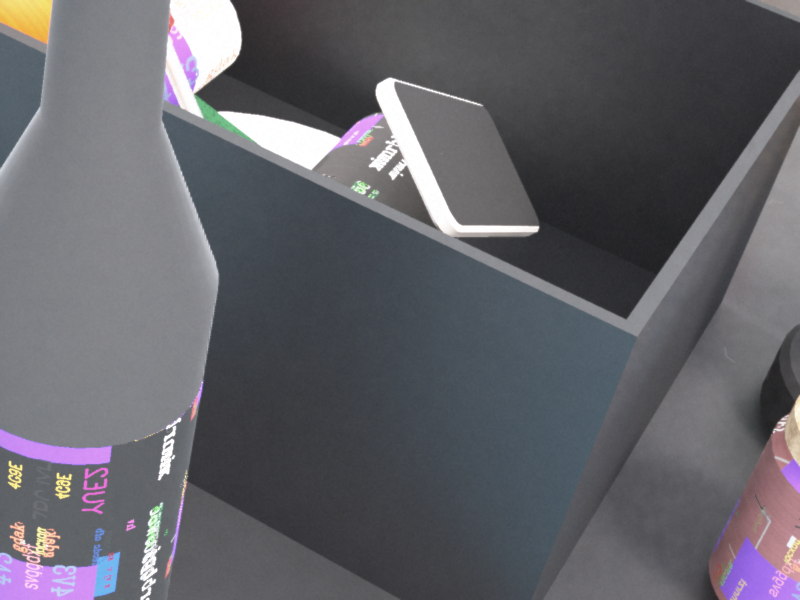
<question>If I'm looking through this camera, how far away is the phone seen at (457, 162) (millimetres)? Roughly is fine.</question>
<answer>626 mm</answer>
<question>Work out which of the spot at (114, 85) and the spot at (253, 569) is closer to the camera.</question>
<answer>The spot at (114, 85)</answer>
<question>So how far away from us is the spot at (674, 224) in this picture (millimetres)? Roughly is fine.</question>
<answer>783 mm</answer>
